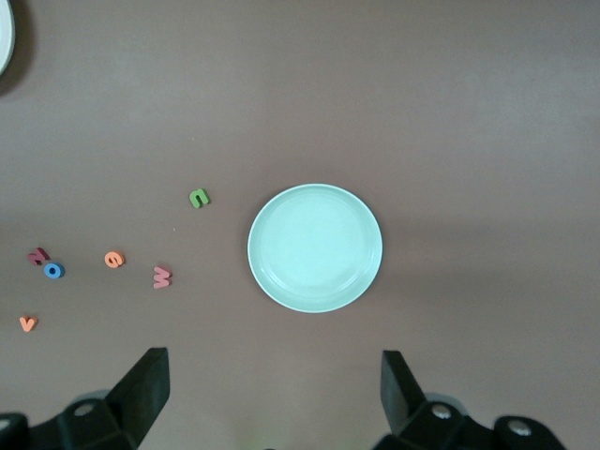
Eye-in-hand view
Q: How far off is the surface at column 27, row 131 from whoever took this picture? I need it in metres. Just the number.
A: 0.522
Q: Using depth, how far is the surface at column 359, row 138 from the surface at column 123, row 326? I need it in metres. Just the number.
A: 0.482
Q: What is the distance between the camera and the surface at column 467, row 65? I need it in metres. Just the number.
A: 0.500
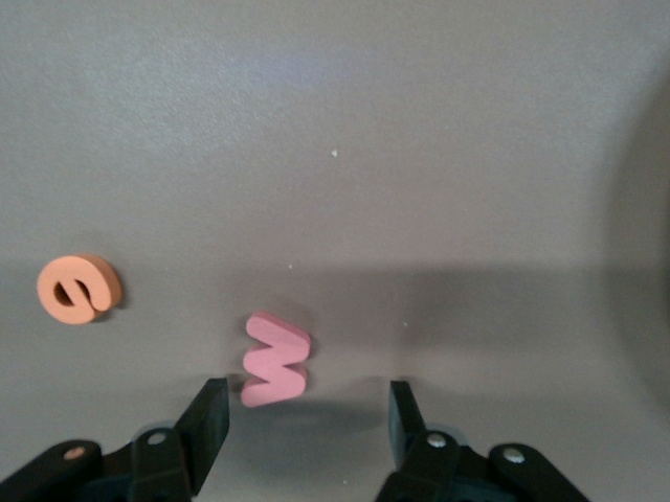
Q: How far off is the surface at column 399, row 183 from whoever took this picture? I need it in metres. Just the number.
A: 0.150
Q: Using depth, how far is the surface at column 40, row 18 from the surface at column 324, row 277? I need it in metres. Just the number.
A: 0.137
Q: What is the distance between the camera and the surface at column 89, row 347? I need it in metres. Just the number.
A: 0.159
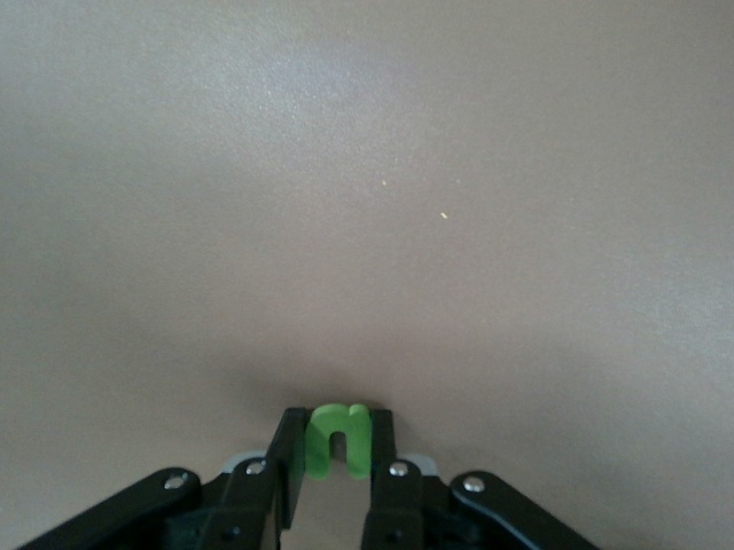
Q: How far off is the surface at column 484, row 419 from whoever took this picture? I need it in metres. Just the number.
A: 0.158
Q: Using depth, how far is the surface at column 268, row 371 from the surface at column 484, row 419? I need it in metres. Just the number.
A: 0.080
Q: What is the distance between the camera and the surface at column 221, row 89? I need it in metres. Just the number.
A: 0.158
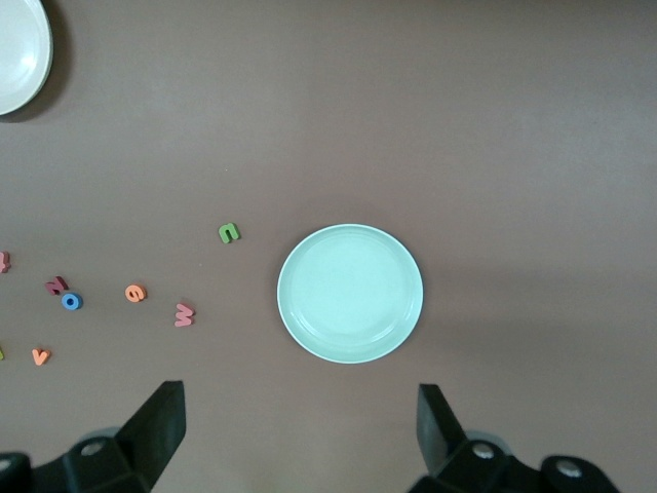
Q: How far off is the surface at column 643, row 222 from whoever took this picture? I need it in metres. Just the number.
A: 0.530
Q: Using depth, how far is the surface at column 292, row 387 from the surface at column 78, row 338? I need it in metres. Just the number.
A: 0.334
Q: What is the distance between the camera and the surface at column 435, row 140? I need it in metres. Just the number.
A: 0.523
